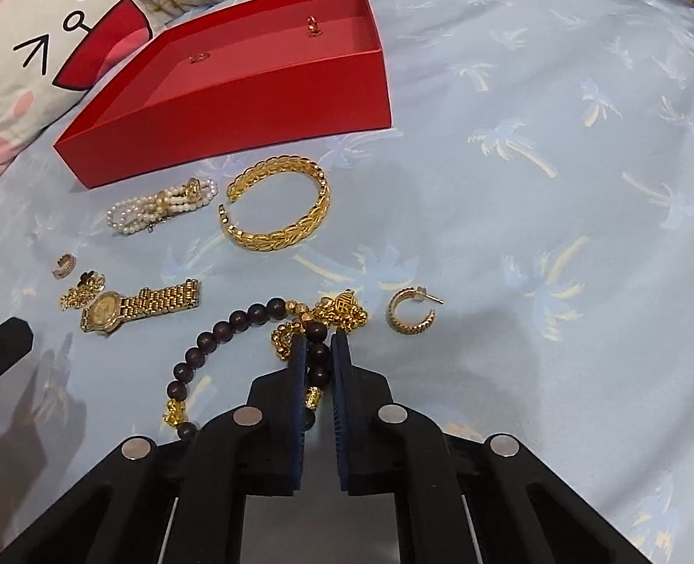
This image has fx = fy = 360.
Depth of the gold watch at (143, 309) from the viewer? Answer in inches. 5.9 inches
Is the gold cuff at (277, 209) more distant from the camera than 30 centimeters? nope
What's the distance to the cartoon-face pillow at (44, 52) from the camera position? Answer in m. 0.299 meters
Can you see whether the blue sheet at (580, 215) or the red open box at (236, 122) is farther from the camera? the red open box
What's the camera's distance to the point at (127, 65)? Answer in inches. 10.3 inches
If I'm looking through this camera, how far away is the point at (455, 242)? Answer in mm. 147 millimeters
